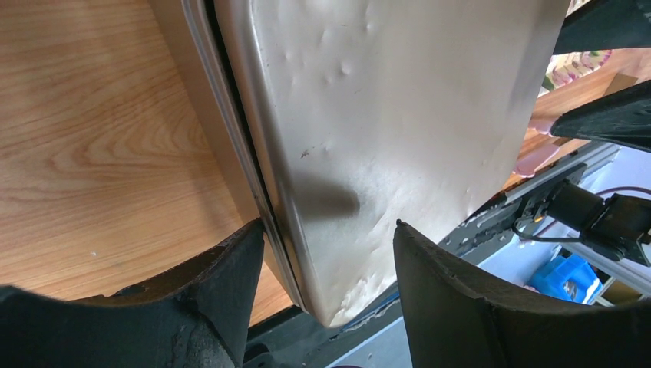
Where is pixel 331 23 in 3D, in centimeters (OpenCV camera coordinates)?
(0.0, -4.7, 9.4)

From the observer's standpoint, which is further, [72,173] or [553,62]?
[553,62]

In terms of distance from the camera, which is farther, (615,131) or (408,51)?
(615,131)

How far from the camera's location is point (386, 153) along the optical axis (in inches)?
5.43

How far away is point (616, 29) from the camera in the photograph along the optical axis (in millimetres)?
193

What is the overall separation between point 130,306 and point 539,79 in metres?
0.229

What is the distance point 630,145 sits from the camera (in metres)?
0.176

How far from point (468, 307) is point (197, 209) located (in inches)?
5.83

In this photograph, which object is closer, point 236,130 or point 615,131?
point 236,130

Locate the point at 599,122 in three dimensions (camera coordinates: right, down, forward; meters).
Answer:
(0.136, -0.033, 0.166)

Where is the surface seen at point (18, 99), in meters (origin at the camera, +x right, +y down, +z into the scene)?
(-0.108, -0.031, 0.114)

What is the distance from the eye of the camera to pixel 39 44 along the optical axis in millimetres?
110

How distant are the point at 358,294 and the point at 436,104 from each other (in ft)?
0.345

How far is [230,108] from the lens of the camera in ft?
0.331

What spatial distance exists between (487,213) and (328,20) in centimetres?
40.2

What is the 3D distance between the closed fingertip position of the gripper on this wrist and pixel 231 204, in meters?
0.069

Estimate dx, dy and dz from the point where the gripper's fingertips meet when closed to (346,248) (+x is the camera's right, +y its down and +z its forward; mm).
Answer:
(8, 10, 2)

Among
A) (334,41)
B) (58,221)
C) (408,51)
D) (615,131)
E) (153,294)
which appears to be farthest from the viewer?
(615,131)

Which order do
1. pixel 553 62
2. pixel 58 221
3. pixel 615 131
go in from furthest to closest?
pixel 553 62 → pixel 615 131 → pixel 58 221

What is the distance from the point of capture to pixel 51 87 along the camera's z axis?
0.385ft

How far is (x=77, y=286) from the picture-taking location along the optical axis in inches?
6.30

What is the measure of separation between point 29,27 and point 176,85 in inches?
1.87

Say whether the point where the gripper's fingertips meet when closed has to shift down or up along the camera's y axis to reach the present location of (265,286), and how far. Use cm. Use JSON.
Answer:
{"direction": "down", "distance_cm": 5.5}

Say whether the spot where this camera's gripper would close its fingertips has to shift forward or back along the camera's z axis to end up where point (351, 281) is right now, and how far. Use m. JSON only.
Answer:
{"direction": "forward", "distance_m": 0.018}

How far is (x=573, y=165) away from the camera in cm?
56.4

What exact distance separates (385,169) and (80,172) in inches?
5.03

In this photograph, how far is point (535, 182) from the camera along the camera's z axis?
19.39 inches
